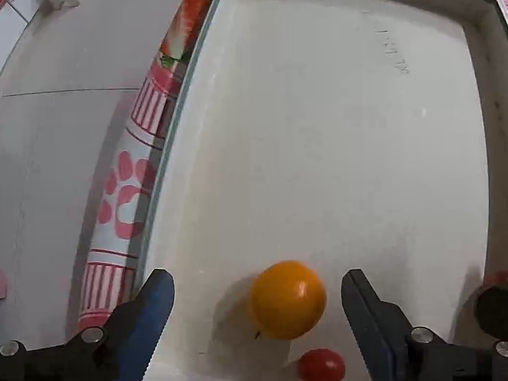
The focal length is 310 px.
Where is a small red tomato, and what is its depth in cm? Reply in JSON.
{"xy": [321, 369], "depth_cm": 12.7}
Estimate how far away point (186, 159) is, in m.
0.158
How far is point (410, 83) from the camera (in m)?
0.173
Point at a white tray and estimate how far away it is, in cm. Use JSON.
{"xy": [354, 134], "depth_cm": 16.8}
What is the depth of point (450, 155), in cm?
16.1
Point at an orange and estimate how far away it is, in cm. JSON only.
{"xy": [287, 299], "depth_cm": 12.4}
